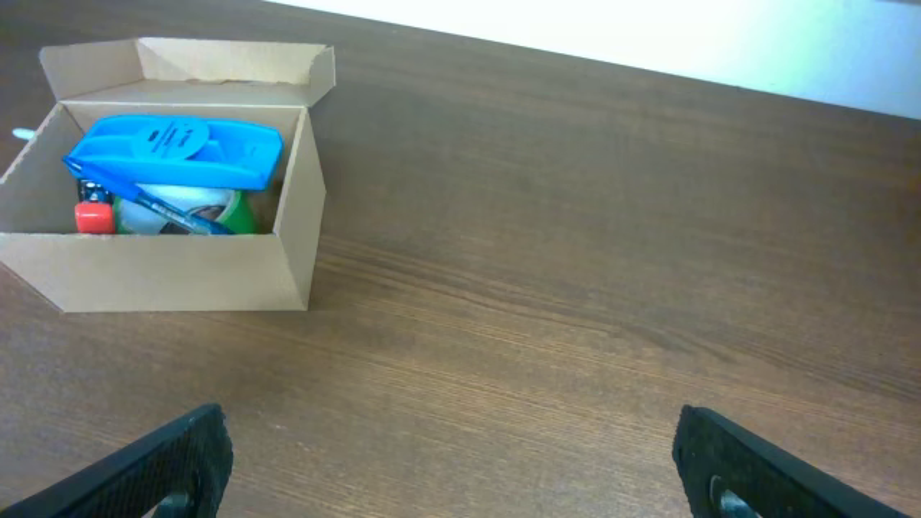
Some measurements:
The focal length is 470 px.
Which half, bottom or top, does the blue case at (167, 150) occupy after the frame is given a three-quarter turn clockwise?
bottom
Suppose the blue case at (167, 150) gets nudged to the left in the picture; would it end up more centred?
no
